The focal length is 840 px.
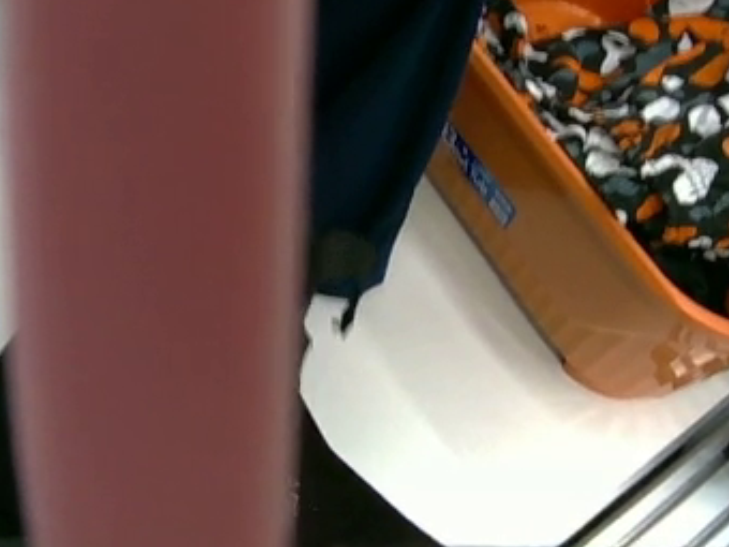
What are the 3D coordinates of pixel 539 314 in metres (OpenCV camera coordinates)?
(0.126, 0.030, 0.631)

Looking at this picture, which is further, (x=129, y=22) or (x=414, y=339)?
(x=414, y=339)

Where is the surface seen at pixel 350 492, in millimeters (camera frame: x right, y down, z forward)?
(-2, 24, 92)

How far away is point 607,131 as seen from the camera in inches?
20.57

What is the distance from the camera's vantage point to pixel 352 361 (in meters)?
0.611

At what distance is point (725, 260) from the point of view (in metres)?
0.564

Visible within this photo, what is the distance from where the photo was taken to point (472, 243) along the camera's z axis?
2.221ft

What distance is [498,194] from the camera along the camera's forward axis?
0.600 metres

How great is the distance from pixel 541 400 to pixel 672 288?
0.550 ft

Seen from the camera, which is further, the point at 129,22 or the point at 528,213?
the point at 528,213

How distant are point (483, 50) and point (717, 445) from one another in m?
0.332

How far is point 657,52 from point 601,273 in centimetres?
17.9

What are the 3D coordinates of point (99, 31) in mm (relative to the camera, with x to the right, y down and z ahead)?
(-15, -14, 47)

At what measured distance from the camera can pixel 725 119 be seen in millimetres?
505

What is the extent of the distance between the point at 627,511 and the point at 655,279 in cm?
19.5

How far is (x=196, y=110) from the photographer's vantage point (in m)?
0.048

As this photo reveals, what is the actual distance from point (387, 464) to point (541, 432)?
0.117m

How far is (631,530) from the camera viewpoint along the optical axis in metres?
0.593

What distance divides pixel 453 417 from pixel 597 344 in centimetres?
11.0

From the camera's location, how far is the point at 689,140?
1.641 feet
